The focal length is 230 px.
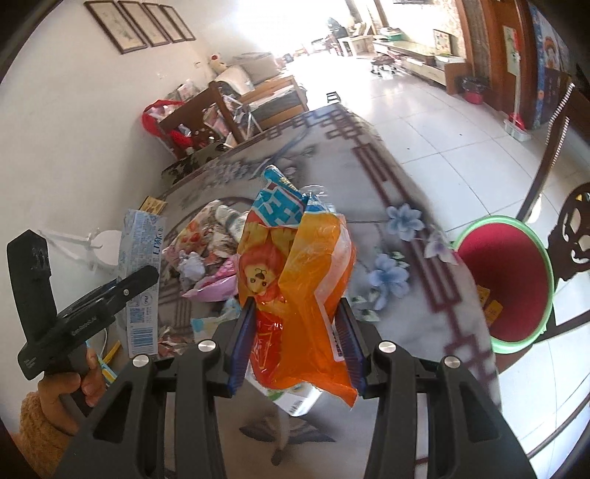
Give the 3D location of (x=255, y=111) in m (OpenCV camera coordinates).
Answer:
(-0.384, -1.337, 1.881)

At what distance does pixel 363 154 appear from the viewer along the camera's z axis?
1.339 ft

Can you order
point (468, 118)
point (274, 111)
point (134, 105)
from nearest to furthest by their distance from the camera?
point (134, 105) → point (468, 118) → point (274, 111)

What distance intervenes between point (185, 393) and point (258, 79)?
144.43 inches

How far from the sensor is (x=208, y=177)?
0.635 meters

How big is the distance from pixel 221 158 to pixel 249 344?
702 millimetres

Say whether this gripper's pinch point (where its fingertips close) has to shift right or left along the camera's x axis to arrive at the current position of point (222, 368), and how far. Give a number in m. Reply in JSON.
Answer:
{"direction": "left", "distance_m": 0.027}

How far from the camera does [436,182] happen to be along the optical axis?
115.7 cm

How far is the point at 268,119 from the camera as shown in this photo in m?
1.966

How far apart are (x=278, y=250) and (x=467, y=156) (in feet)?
5.641

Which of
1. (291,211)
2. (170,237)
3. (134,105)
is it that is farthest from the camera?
(134,105)

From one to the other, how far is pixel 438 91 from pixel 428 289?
2.652m

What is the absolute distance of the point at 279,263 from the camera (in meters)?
0.113

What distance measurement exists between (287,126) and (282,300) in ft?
2.062

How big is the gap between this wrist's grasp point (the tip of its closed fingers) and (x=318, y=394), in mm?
163

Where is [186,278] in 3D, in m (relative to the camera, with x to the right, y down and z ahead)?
(-0.200, 0.054, 0.379)

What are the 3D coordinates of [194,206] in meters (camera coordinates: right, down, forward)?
(-0.278, -0.118, 0.577)

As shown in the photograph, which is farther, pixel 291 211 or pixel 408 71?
pixel 408 71

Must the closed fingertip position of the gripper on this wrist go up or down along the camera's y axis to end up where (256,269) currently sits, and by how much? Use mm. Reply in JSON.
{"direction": "up", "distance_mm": 26}

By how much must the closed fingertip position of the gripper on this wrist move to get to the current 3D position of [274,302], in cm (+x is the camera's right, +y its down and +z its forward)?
(-1.1, -1.0, -2.0)

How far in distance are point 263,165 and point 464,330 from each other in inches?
20.79

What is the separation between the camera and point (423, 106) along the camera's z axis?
5.207 ft

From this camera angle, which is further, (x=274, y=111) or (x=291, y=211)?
(x=274, y=111)

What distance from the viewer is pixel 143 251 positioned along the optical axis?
17.2 cm

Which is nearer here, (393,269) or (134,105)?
(393,269)

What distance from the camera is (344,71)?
2.742 m

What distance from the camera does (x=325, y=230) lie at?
0.114 metres
